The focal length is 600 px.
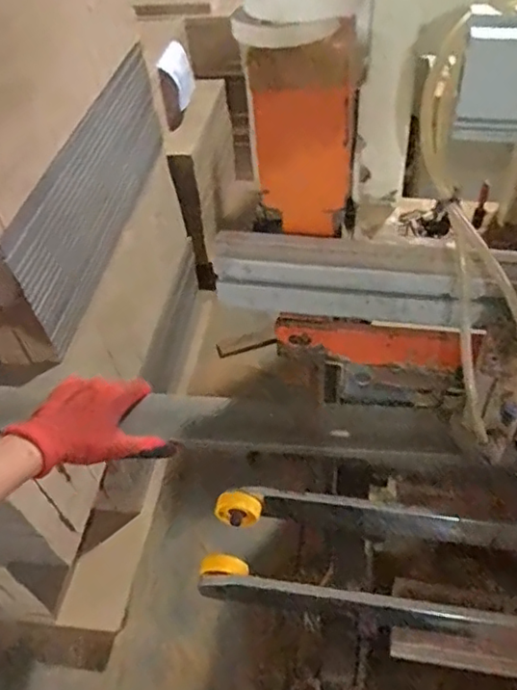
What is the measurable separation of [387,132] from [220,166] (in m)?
1.717

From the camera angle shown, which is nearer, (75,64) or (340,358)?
(340,358)

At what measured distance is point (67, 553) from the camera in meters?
1.189

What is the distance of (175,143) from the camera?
2082 mm

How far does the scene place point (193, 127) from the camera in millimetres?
2098

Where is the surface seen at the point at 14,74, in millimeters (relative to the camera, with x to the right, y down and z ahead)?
(-404, -448, 1025)

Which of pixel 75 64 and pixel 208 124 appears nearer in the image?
pixel 75 64

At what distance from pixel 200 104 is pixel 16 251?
1.305 m

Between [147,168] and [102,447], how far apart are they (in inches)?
45.48

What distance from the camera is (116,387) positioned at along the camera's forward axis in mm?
697

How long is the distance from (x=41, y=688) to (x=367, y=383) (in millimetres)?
1148

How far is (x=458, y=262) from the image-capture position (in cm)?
52.4

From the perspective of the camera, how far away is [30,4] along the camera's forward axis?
1077mm

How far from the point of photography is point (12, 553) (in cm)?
111.0

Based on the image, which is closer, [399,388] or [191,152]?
[399,388]

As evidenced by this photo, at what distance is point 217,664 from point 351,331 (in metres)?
1.084

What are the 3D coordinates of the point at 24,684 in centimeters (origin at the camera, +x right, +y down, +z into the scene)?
(-52.2, 75.9, 132.5)

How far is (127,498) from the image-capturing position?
149.6 centimetres

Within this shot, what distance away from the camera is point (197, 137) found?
2.085 m

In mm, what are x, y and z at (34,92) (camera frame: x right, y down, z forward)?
(-395, -445, 1085)

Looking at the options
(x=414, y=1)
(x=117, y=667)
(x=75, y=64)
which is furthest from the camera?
(x=117, y=667)

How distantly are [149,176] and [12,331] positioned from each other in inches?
27.67

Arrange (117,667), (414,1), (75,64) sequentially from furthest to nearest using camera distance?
(117,667), (75,64), (414,1)
